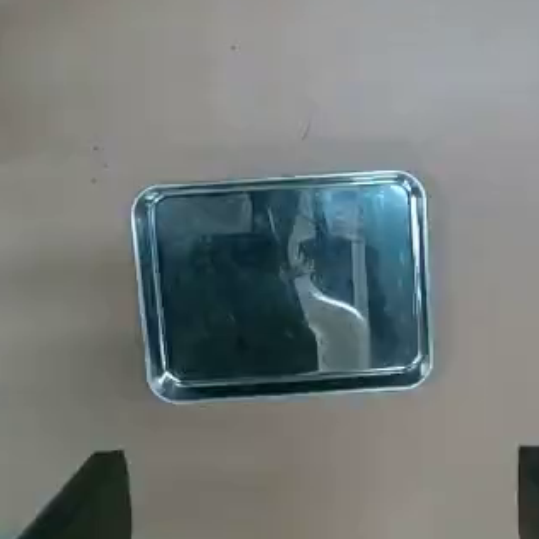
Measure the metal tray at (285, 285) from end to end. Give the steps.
Physical span ≈ 26.8 cm
Opposite edges: (140, 295), (428, 277)
Span in the image = √((428 − 140)² + (295 − 277)²) = 289 px
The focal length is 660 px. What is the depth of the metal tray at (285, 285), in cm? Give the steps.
Depth = focal length × physical span / span in the image = 660 × 26.8 / 289 = 61.2 cm
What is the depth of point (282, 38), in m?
0.594
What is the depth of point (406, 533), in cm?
65.4
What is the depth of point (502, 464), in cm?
64.7
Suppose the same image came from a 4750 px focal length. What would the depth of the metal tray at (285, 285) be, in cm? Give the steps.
Depth = focal length × physical span / span in the image = 4750 × 26.8 / 289 = 440.5 cm
